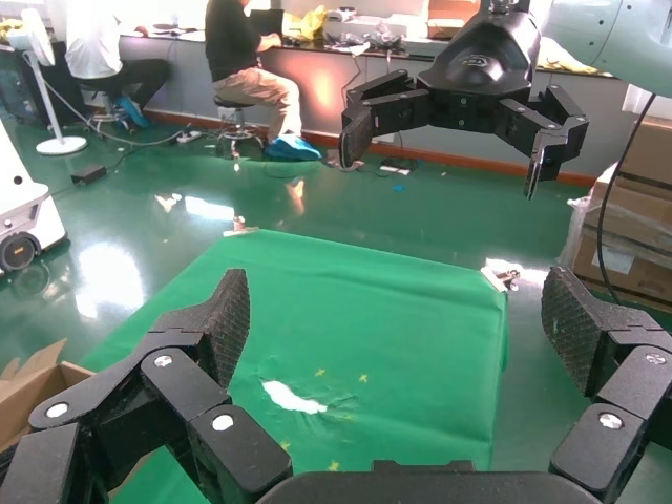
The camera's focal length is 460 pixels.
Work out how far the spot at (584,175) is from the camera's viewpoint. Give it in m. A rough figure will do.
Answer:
approx. 2.7 metres
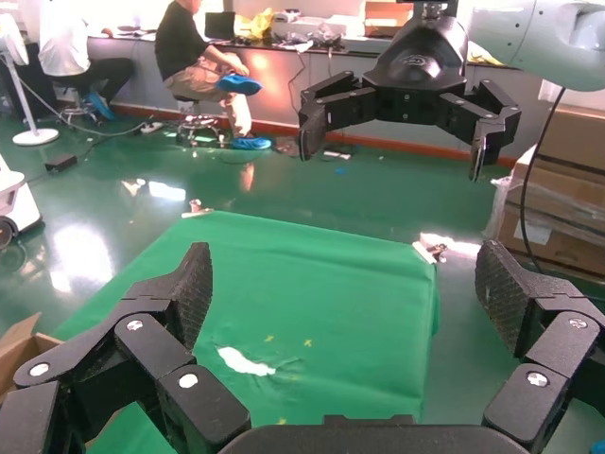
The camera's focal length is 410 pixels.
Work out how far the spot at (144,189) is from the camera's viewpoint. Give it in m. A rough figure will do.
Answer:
approx. 2.9 metres
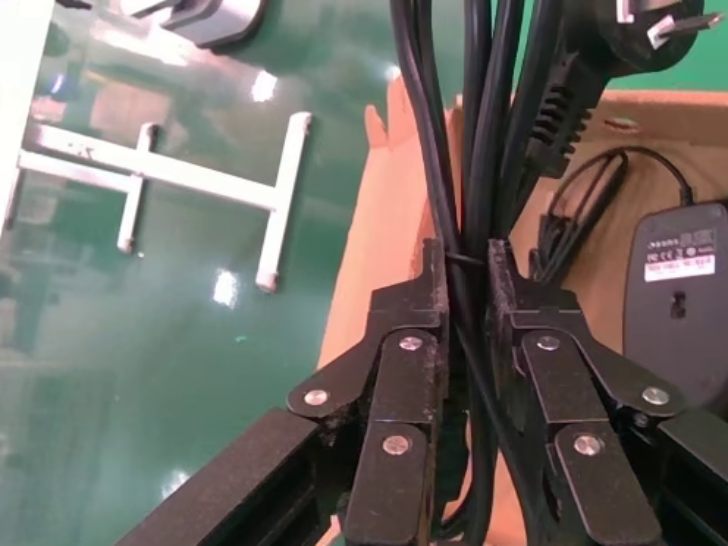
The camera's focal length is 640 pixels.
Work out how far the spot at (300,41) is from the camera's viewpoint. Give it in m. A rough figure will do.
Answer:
approx. 2.0 metres
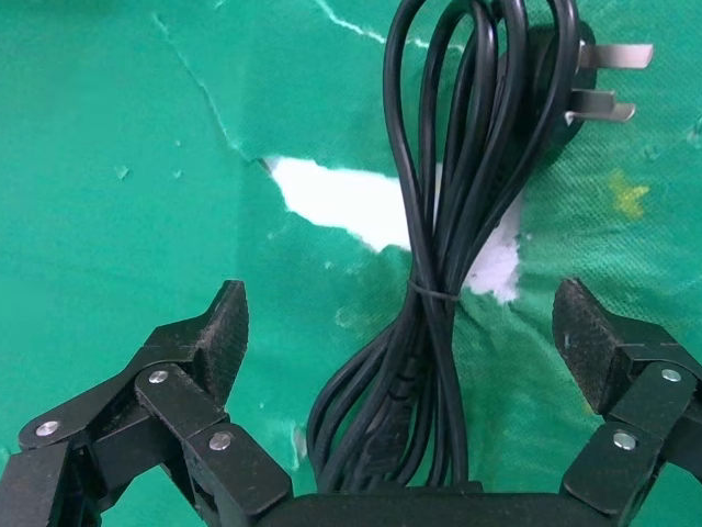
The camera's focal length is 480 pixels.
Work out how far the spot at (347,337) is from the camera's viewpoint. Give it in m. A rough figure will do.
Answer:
approx. 0.2 metres
